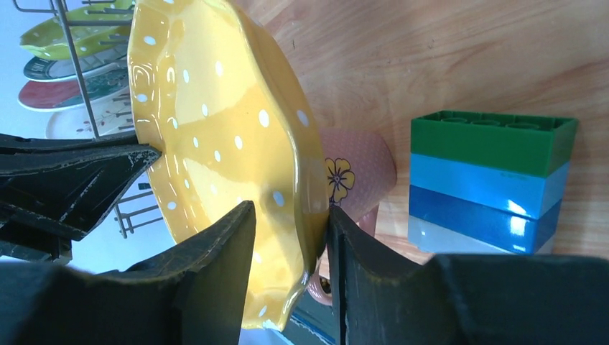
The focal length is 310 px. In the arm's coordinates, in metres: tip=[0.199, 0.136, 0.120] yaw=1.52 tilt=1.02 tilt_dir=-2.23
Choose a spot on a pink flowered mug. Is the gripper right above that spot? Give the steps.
Pink flowered mug: pixel (360, 165)
Spot straight below the gripper: (288, 208)
Gap right in the image ~ -0.011 m (measured parallel to the ground, though from here the point appears right of the landing spot)
Gap up in the image ~ 0.004 m
Image right, in the arm's axes = (cos(yaw), sin(yaw)) = (cos(1.52), sin(1.52)) = (0.051, 0.999)
Image up, in the arm's axes = (-sin(yaw), cos(yaw)) = (-0.999, 0.051)
Move = gap right * image right + gap up * image up = -0.011 * (0.051, 0.999) + 0.004 * (-0.999, 0.051) = (-0.005, -0.011) m
Target = tip + move = (0.199, 0.136) + (-0.005, -0.011) = (0.194, 0.125) m
Distance to move = sqrt((-0.005)**2 + (-0.011)**2) = 0.012 m
Lined up (within 0.02 m)? 0.012 < 0.02, so yes
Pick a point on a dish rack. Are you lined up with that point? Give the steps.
Dish rack: pixel (126, 217)
Spot straight below the gripper: (288, 208)
Gap right in the image ~ -0.329 m
Gap up in the image ~ -0.137 m
Image right, in the arm's axes = (cos(yaw), sin(yaw)) = (cos(1.52), sin(1.52)) = (0.051, 0.999)
Image up, in the arm's axes = (-sin(yaw), cos(yaw)) = (-0.999, 0.051)
Move = gap right * image right + gap up * image up = -0.329 * (0.051, 0.999) + (-0.137) * (-0.999, 0.051) = (0.120, -0.336) m
Target = tip + move = (0.199, 0.136) + (0.120, -0.336) = (0.319, -0.200) m
Distance to move = sqrt(0.120**2 + (-0.336)**2) = 0.357 m
Lined up (within 0.02 m)? 0.357 >= 0.02, so no
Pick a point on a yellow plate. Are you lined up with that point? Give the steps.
Yellow plate: pixel (222, 116)
Spot straight below the gripper: (288, 208)
Gap right in the image ~ -0.060 m
Gap up in the image ~ 0.036 m
Image right, in the arm's axes = (cos(yaw), sin(yaw)) = (cos(1.52), sin(1.52)) = (0.051, 0.999)
Image up, in the arm's axes = (-sin(yaw), cos(yaw)) = (-0.999, 0.051)
Move = gap right * image right + gap up * image up = -0.060 * (0.051, 0.999) + 0.036 * (-0.999, 0.051) = (-0.039, -0.058) m
Target = tip + move = (0.199, 0.136) + (-0.039, -0.058) = (0.160, 0.078) m
Distance to move = sqrt((-0.039)**2 + (-0.058)**2) = 0.070 m
Lined up (within 0.02 m)? 0.070 >= 0.02, so no
